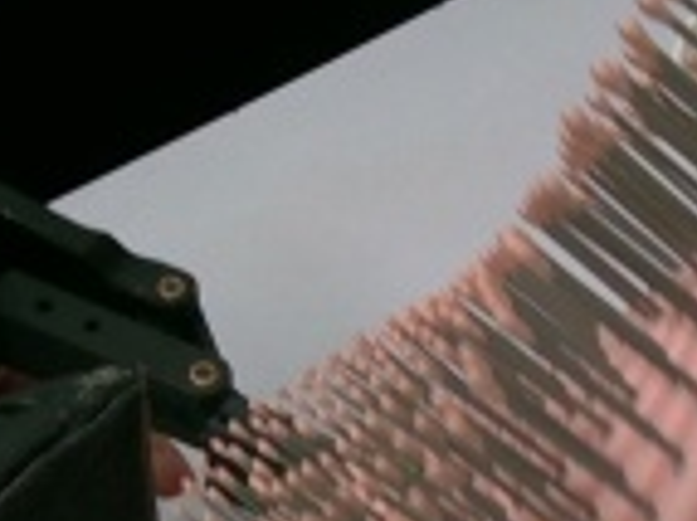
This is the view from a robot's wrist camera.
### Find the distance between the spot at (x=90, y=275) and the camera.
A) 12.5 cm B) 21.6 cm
B

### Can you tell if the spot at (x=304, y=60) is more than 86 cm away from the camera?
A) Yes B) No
A

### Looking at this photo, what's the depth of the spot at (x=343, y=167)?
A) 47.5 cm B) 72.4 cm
A

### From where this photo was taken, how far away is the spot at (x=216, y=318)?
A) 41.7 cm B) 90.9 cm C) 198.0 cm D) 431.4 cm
A

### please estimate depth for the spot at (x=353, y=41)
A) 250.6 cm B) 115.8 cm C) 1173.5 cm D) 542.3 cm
B

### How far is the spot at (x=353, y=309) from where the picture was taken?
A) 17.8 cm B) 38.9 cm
B

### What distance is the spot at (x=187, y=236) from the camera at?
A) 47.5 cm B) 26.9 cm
A

